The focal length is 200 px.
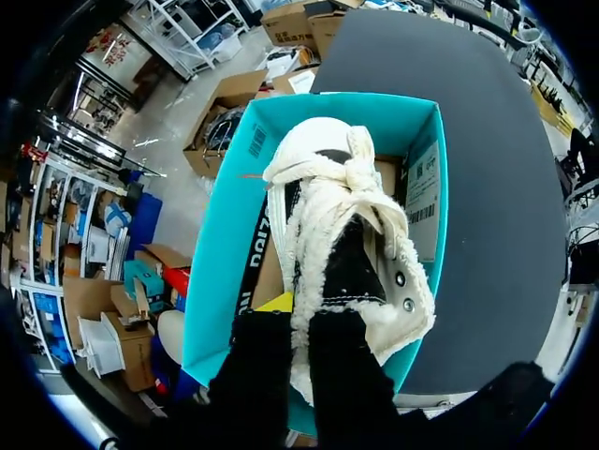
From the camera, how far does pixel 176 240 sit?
4.669ft

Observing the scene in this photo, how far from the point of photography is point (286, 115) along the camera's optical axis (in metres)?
0.223

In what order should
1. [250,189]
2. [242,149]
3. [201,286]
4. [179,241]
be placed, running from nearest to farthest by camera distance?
1. [201,286]
2. [242,149]
3. [250,189]
4. [179,241]

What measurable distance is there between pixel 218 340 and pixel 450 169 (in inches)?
17.11

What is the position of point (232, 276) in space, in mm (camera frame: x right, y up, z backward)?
(-87, -71, -231)

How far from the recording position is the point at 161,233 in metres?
1.508

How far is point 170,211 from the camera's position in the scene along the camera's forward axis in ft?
4.987

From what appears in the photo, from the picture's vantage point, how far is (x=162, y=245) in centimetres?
134.7

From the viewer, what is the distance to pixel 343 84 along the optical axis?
349 mm

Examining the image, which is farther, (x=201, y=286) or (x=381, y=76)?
(x=381, y=76)

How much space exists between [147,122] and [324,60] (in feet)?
11.256

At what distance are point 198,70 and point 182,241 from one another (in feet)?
8.568

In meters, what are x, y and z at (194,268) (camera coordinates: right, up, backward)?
(-0.109, -0.050, -0.177)

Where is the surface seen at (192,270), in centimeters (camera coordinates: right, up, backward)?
(-11.2, -5.2, -17.7)

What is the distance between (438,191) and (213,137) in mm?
1279

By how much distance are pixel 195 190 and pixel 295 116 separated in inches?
59.76

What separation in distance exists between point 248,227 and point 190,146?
48.03 inches

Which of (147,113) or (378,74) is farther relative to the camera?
(147,113)

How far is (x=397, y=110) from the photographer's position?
0.554 feet

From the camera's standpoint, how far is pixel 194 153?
1106 millimetres

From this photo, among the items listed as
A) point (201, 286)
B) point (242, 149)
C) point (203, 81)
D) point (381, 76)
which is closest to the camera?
point (201, 286)

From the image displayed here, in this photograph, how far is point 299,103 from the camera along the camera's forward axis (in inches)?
7.81

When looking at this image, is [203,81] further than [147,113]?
No
